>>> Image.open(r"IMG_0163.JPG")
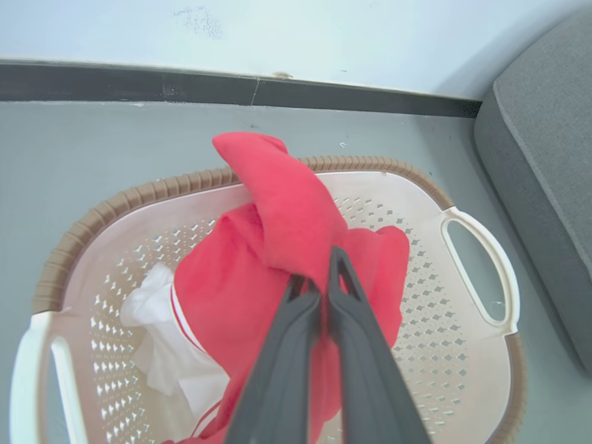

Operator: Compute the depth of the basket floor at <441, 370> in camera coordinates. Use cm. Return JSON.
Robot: {"estimate_cm": 25.2}
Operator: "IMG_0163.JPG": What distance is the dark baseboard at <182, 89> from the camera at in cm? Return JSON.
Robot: {"estimate_cm": 33.9}
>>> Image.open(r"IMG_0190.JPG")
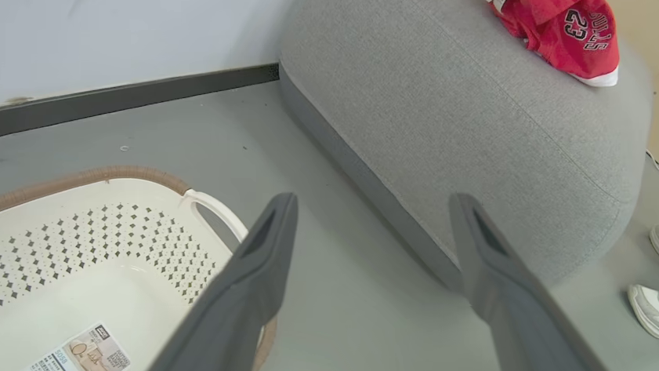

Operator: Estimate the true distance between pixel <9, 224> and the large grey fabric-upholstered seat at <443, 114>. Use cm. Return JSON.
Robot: {"estimate_cm": 42.6}
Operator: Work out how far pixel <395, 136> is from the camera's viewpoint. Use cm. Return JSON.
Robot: {"estimate_cm": 51.5}
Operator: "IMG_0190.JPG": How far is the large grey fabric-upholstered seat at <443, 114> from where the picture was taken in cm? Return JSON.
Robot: {"estimate_cm": 45.8}
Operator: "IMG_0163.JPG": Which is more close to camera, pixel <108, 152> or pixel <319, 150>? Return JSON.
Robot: {"estimate": "pixel <108, 152>"}
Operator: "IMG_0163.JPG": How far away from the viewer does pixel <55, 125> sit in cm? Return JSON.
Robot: {"estimate_cm": 29.5}
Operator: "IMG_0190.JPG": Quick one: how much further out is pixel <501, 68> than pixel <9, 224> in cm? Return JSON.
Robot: {"estimate_cm": 10.0}
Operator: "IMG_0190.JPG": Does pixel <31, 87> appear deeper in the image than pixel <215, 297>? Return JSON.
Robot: {"estimate": true}
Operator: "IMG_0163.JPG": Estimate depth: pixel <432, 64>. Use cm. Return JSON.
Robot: {"estimate_cm": 41.3}
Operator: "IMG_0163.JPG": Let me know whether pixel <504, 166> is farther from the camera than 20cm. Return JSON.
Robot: {"estimate": true}
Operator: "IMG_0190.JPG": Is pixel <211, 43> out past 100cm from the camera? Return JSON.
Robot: {"estimate": false}
